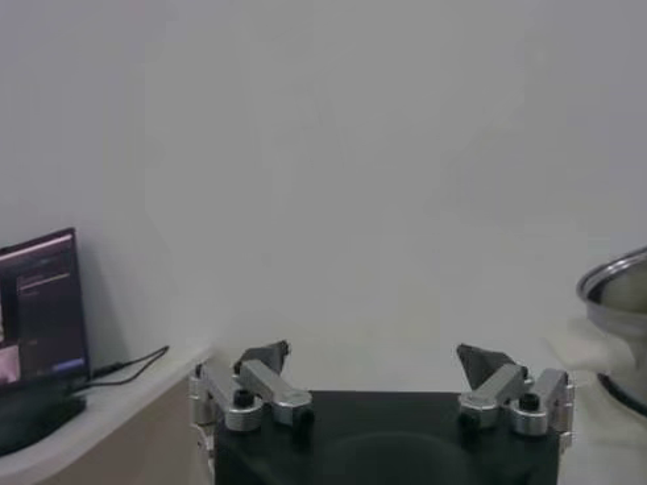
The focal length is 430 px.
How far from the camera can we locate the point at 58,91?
786 mm

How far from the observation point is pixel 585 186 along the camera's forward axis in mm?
604

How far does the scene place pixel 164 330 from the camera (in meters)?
0.77

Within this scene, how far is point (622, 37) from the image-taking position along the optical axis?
58.2 centimetres

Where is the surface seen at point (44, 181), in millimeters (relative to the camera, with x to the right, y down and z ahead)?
(-491, -108, 802)

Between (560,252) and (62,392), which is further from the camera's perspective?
(62,392)

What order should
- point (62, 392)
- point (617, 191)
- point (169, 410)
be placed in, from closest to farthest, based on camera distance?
point (617, 191), point (62, 392), point (169, 410)

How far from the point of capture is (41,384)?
73.5 centimetres

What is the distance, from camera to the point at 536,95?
24.13 inches

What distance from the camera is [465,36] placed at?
24.86 inches

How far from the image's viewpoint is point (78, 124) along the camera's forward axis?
2.564 ft

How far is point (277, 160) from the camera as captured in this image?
2.317 feet

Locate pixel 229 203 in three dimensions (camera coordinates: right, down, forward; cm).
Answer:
(-15.2, -6.4, 72.8)

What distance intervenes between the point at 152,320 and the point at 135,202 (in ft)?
0.67

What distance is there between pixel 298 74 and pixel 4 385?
700 millimetres

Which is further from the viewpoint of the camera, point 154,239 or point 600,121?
point 154,239

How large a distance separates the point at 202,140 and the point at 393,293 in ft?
1.31

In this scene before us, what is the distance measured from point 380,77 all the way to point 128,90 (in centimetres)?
42.6

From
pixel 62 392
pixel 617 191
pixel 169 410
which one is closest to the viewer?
pixel 617 191

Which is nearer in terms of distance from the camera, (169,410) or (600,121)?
(600,121)

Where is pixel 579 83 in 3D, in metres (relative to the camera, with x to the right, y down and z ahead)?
(0.372, -0.231, 0.598)

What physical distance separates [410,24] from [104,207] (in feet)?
1.94

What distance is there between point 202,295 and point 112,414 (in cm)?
26.0
